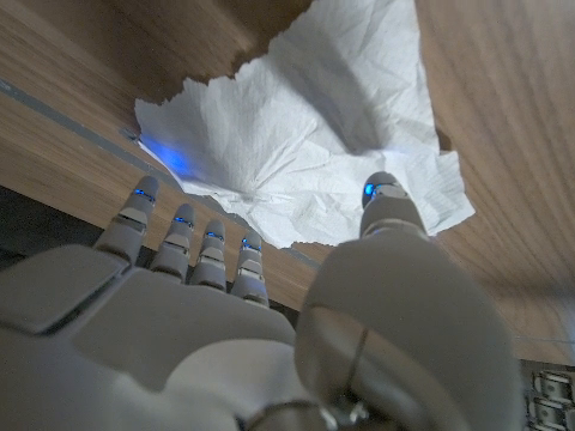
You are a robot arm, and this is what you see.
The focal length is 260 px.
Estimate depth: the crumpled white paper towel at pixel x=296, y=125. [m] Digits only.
0.156
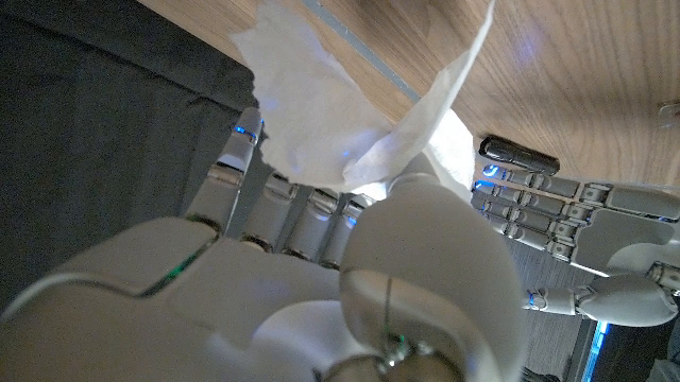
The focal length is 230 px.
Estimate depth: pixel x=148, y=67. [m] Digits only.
0.449
